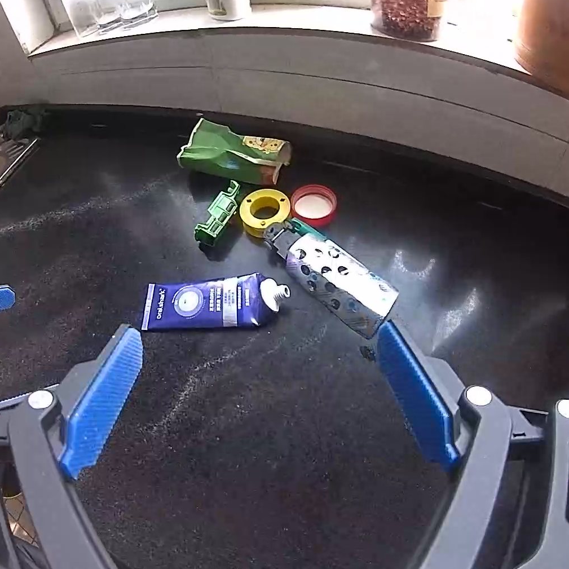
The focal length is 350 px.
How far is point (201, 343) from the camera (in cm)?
31.5
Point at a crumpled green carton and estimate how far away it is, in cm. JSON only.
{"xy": [234, 153], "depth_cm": 40.4}
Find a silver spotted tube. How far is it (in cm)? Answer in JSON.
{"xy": [339, 285], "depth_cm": 30.4}
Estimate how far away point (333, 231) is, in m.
0.369
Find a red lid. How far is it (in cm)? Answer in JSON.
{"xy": [314, 204], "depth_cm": 38.3}
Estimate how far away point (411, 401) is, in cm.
8.2
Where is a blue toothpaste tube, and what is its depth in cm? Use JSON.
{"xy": [212, 309], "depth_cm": 32.3}
